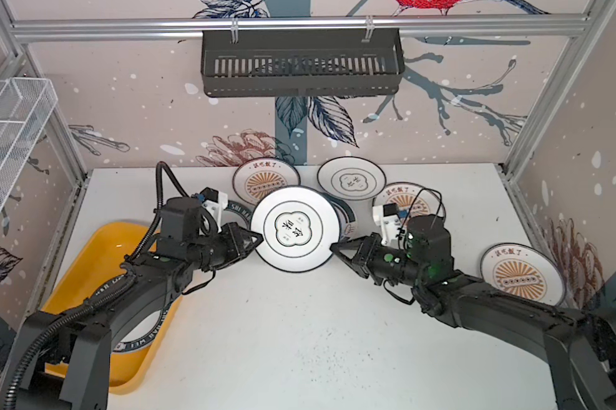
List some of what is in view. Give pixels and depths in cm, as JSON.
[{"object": "black hanging wire basket", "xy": [234, 62], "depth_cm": 95.2}, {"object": "aluminium frame crossbar", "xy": [229, 26], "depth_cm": 91.1}, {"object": "white black motif plate back", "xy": [345, 177], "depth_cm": 119.9}]
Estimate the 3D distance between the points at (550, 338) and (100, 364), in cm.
47.2
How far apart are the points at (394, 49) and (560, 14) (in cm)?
35.1
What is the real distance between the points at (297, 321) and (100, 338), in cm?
55.0
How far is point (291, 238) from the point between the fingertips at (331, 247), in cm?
7.9
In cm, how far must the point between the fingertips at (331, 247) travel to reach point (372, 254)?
10.6
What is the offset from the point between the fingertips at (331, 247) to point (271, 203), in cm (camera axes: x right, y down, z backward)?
-11.6, -8.4, -2.9
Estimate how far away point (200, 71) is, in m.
0.874
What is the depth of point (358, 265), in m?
0.785
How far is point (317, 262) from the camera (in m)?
0.863
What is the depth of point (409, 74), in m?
1.063
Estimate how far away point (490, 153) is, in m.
1.232
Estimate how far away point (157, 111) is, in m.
1.125
